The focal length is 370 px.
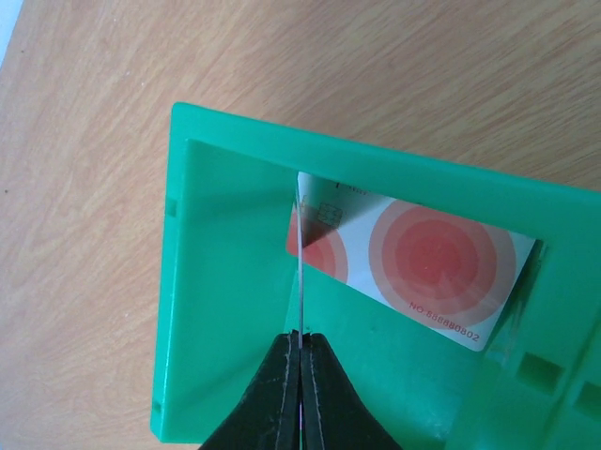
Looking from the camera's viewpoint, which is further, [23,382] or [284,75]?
[23,382]

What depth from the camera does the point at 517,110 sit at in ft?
0.43

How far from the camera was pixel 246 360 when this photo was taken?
18.5cm

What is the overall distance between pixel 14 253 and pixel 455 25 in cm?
52.5

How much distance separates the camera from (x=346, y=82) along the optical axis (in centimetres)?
16.5

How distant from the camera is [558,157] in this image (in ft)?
0.41

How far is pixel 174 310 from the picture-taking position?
13.6 cm

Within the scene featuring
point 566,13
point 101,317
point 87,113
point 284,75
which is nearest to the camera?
point 566,13

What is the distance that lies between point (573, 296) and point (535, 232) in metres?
0.01

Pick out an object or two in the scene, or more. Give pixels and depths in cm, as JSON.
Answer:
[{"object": "card", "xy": [432, 272], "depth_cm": 14.0}, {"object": "tray", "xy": [225, 281], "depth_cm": 15.3}]

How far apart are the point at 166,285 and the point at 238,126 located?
67 mm

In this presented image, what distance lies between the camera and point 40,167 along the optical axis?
1.200 ft

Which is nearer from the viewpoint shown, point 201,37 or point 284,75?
point 284,75

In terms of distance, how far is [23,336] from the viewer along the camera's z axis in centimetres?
47.4

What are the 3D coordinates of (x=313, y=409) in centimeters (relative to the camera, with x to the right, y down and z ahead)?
(0.3, 3.2, 6.3)

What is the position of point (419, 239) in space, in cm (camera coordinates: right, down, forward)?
(4.6, 0.7, 14.1)

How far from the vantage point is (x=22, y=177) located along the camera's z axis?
39.8 centimetres

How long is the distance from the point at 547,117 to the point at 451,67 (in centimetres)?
3.9
